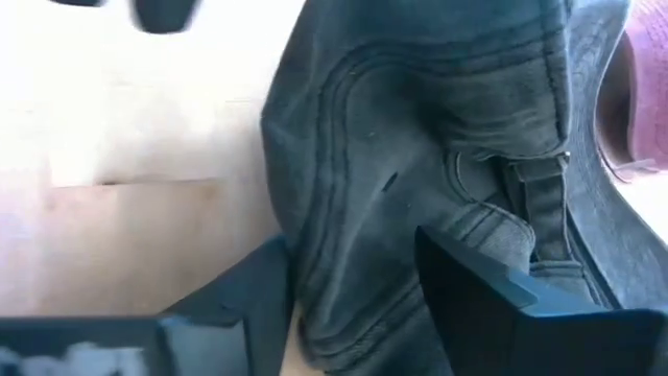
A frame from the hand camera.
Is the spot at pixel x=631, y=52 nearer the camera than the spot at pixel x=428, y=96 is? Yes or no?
no

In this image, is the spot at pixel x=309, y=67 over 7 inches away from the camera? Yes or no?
no

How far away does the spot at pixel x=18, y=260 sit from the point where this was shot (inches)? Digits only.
3.1

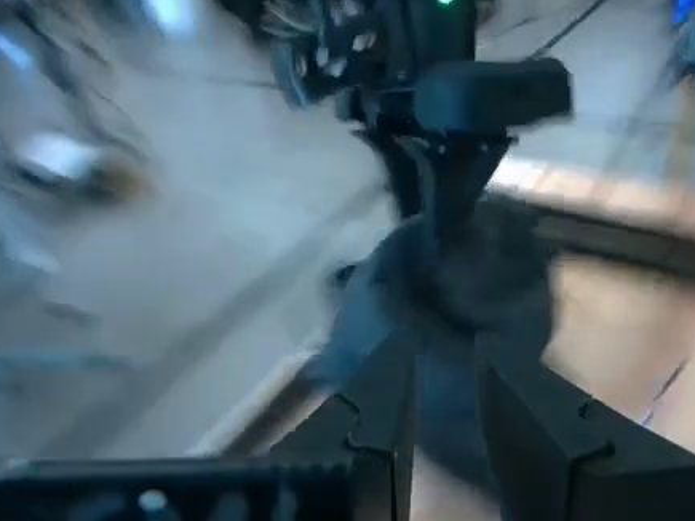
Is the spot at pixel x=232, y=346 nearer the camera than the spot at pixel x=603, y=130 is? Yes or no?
yes

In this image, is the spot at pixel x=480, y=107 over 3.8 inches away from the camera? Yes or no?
yes

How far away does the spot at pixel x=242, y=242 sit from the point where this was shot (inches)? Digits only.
73.9

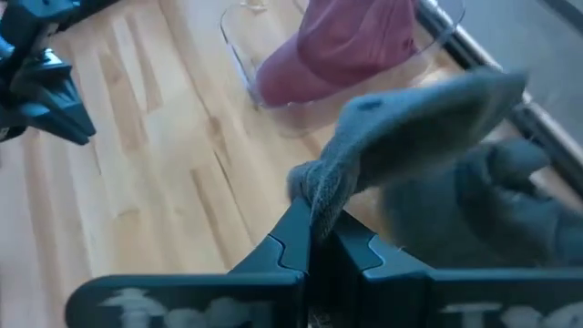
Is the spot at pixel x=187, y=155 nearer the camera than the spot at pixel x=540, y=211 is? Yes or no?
no

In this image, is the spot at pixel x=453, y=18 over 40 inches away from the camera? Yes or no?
no

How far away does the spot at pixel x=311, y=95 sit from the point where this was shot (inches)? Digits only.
15.1

